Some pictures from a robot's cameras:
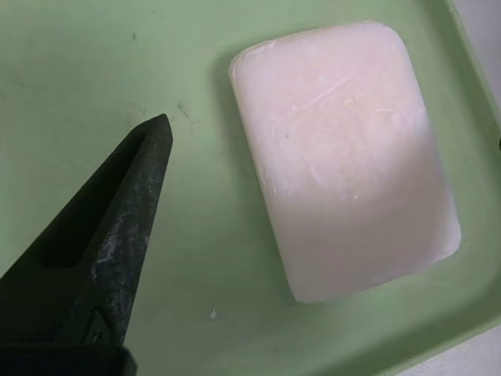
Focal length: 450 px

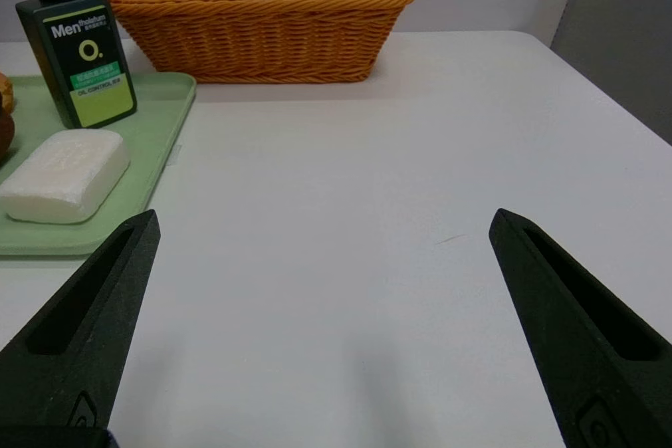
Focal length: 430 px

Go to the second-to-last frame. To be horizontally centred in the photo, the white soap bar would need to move left.
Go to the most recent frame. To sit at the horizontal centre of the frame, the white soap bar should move right.
